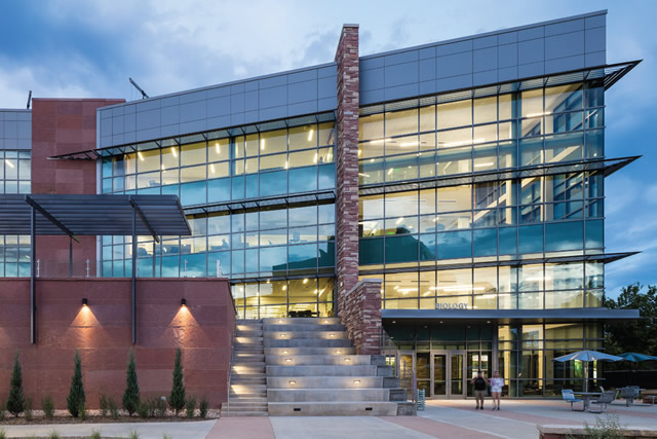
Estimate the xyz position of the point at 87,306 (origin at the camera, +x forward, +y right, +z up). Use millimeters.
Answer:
(18344, -7009, -2540)

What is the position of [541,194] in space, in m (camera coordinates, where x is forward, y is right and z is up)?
(26.38, 8.92, 1.03)

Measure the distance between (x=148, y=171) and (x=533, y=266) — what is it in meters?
19.1

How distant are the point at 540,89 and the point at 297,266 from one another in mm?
13064

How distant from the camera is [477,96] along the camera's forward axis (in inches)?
1075

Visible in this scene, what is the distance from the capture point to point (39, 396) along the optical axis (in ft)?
57.9

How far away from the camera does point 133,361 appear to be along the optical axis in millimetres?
16625

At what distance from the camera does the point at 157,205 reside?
18.7 meters

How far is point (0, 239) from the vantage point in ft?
109

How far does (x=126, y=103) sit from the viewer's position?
32.0 meters

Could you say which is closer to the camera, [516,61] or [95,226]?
[95,226]

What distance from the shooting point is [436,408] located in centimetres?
2139

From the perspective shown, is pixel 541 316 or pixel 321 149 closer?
pixel 541 316

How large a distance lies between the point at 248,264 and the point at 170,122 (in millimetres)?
8197

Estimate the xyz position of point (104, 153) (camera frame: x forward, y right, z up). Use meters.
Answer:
(32.81, -11.68, 3.42)

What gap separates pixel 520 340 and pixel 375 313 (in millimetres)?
8971

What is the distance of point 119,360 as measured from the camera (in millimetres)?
18109

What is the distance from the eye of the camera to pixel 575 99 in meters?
26.3

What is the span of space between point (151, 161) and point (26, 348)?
15.6 meters

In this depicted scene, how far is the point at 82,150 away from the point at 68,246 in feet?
16.5
